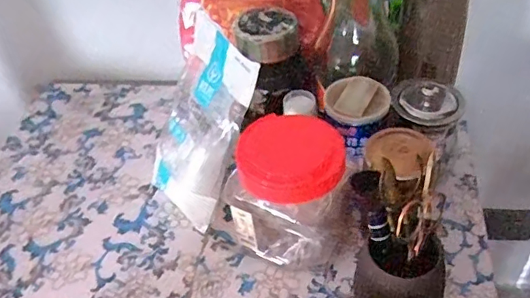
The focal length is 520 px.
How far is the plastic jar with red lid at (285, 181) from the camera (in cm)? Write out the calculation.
Opposite edges: (288, 115), (288, 267)
Actual size ≈ 14.6 cm
Apparent size = 267 − 115 = 152 px
Distance = focal length × actual size ÷ apparent size = 520 × 14.6 ÷ 152 = 49.9 cm
